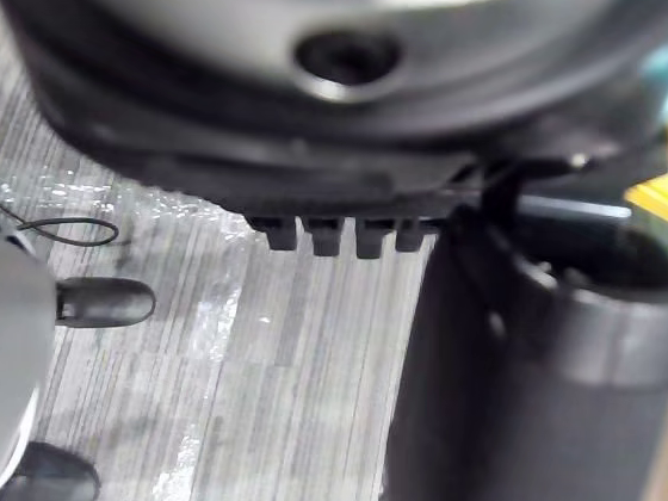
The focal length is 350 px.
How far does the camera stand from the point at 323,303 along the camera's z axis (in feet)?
2.315

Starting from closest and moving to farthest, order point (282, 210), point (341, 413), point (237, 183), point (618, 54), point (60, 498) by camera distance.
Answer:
point (618, 54) → point (237, 183) → point (282, 210) → point (60, 498) → point (341, 413)

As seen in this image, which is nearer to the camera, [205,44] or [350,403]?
[205,44]

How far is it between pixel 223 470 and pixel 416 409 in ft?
2.363

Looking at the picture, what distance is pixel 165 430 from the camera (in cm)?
60.0

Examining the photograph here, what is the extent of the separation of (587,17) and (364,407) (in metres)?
0.798

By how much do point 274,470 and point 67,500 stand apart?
12.78 inches

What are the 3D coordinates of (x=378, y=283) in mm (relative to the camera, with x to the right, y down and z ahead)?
(96, 71, 751)

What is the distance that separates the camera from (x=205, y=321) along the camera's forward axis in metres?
0.622

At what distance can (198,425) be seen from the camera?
620 millimetres

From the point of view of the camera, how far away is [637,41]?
3.7 cm

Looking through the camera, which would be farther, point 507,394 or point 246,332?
point 246,332

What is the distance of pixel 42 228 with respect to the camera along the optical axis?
55.0 cm

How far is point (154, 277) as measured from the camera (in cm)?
59.5

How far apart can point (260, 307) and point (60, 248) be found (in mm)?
317

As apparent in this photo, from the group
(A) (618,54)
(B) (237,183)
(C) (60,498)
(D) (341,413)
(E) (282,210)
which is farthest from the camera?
(D) (341,413)

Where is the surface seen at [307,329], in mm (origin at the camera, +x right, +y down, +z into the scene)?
(-52, 156, 693)

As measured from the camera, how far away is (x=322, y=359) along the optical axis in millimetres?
708

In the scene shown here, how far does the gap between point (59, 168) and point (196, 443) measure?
1.624 feet

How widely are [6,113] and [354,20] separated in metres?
0.712

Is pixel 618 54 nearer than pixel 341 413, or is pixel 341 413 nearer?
pixel 618 54

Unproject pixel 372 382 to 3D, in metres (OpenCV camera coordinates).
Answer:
(0.084, 0.285, 0.752)

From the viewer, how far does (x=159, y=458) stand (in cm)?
59.7
